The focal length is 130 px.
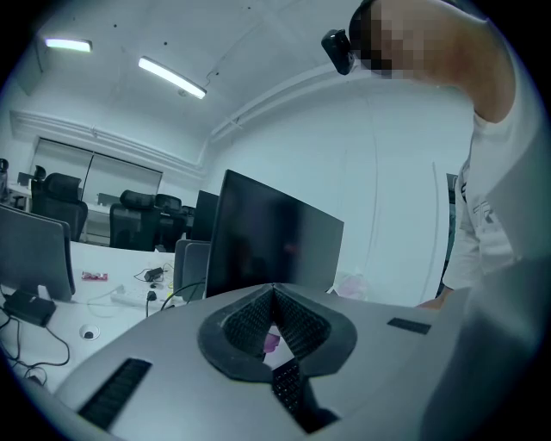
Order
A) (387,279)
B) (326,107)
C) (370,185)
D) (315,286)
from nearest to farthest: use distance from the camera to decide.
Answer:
(315,286)
(387,279)
(370,185)
(326,107)

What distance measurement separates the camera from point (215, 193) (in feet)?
8.727

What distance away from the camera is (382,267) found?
80.5cm

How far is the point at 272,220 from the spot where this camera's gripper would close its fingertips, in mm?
210

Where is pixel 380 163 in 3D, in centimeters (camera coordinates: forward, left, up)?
(89.9, -93.5, 51.7)

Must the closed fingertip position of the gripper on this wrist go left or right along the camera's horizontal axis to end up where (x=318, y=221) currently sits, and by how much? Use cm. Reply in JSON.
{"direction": "right", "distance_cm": 14.8}

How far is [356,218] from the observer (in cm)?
99.9

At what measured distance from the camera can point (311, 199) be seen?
130.3 centimetres

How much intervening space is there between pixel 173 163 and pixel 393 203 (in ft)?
11.955

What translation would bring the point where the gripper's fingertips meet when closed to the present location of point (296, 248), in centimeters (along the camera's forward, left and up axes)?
(26.8, -6.0, -2.6)

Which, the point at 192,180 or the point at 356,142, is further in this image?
the point at 192,180

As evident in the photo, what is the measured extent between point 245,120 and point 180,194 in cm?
228.3

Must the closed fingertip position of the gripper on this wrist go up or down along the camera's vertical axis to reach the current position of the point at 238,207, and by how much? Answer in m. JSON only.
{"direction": "up", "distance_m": 0.083}

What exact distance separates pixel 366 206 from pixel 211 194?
3.737 feet

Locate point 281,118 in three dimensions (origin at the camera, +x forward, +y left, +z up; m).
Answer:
(1.774, -0.134, 1.672)

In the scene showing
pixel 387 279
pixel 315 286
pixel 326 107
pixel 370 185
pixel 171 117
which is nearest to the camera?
pixel 315 286

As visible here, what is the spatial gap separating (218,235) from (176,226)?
1.437 m

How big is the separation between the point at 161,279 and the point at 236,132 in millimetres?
3214

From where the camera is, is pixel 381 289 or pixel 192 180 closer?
pixel 381 289

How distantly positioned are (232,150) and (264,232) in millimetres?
2919

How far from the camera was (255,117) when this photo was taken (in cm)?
228.2

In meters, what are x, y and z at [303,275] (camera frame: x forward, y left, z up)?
(0.413, -0.100, -0.179)

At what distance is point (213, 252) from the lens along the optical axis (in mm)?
229

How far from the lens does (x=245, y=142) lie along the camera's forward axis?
7.482 ft

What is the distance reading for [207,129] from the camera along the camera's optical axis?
273.1 cm

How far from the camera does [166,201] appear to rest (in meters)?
1.156

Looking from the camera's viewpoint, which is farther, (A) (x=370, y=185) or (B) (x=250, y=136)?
(B) (x=250, y=136)
